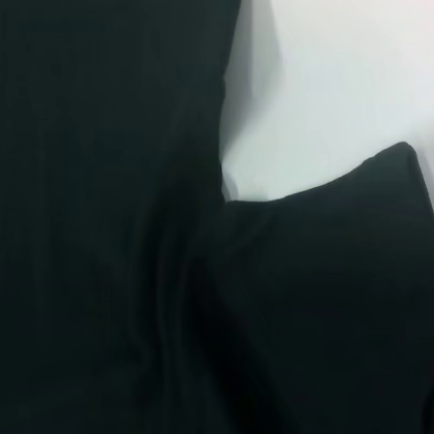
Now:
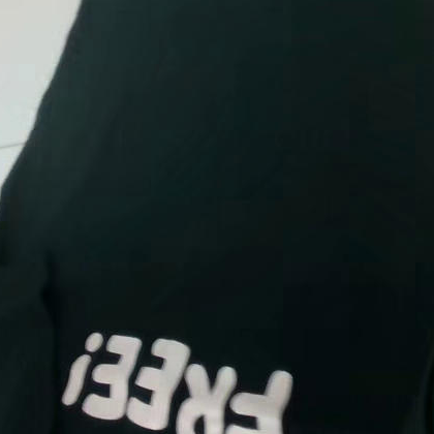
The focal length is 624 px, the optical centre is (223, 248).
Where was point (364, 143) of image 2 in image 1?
out of view
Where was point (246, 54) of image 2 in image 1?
out of view
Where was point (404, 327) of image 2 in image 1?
[45, 279]
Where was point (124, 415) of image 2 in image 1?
out of view
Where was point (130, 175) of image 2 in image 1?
out of view
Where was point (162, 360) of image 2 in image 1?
out of view
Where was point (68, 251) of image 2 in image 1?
out of view
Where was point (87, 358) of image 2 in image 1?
out of view
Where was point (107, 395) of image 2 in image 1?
out of view
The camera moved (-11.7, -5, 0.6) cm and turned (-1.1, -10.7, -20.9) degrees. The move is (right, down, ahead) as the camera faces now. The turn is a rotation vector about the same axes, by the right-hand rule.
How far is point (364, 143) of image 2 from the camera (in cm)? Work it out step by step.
Match in image 1: out of view, so can't triangulate
Depth by eye ≈ 37.1 cm
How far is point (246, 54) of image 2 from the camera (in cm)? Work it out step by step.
Match in image 1: out of view, so can't triangulate
Depth by eye ≈ 47.1 cm
